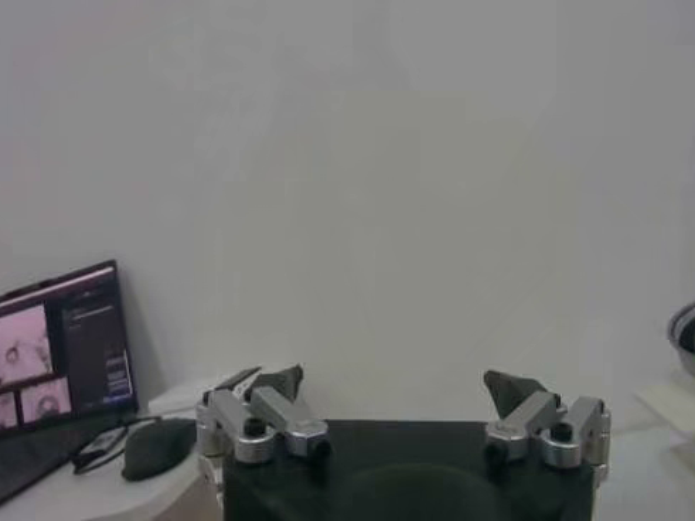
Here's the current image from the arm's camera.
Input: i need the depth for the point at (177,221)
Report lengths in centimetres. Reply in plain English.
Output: The point at (177,221) has a depth from the camera of 78.6 cm.
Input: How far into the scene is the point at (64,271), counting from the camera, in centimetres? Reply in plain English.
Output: Seen from the camera, the point at (64,271) lies at a depth of 84.5 cm.
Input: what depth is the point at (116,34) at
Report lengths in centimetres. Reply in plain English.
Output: From the lens, the point at (116,34) is about 79.7 cm away.
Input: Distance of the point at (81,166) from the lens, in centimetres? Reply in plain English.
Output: The point at (81,166) has a depth from the camera of 82.7 cm.
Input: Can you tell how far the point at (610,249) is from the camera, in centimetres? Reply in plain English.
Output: In camera coordinates, the point at (610,249) has a depth of 62.2 cm.
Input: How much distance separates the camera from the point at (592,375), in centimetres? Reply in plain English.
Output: The distance between the lens and the point at (592,375) is 63.8 cm.
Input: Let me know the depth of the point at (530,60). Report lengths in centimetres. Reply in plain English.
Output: In camera coordinates, the point at (530,60) has a depth of 63.5 cm.
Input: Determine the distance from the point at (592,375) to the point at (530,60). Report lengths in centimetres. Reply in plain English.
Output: The distance separating the point at (592,375) and the point at (530,60) is roughly 45.4 cm.
